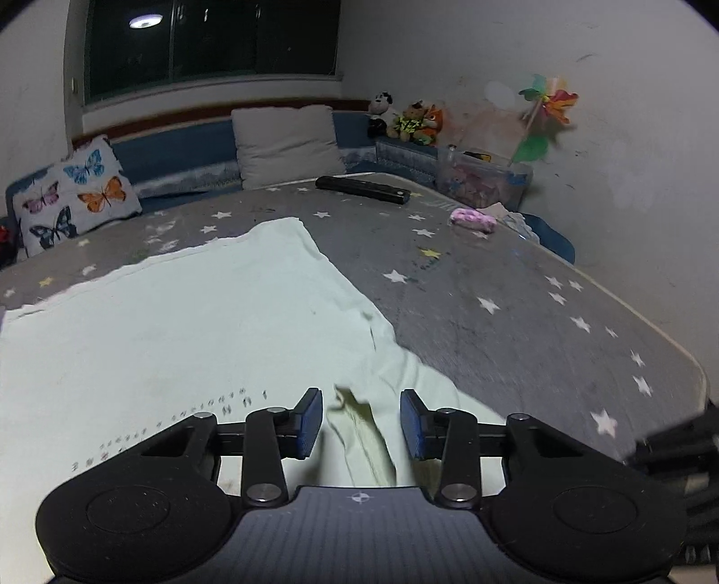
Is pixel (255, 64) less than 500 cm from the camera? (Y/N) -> Y
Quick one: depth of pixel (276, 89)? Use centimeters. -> The depth is 203.2 cm.
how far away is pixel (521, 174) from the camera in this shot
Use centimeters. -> Pixel (521, 174) sits about 127.1 cm away.
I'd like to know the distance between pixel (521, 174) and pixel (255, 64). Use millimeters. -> That's roughly 2112 mm.
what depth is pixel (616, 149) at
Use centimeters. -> I'd say 94.6 cm.
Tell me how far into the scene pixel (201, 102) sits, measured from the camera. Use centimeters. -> Looks like 177.5 cm.
